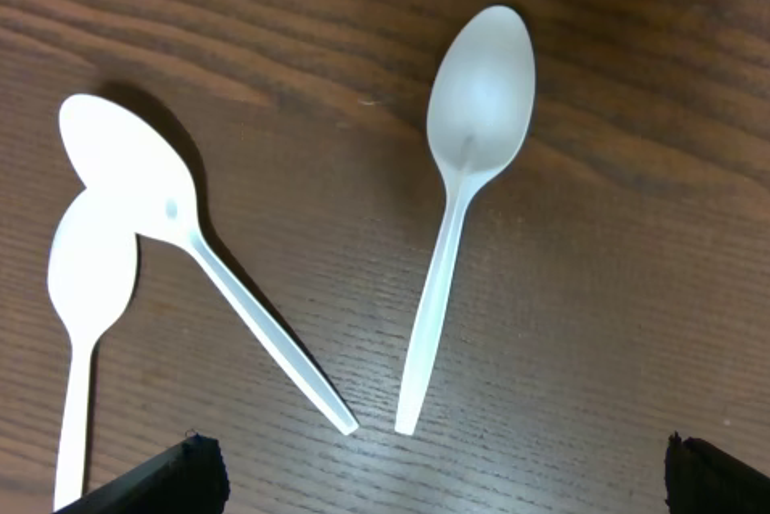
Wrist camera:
[INFO] the white spoon at (92,261) distance along gripper axis: 12.7 cm.
[INFO] left/right shift for the white spoon at (92,261): 14.4 cm to the left.
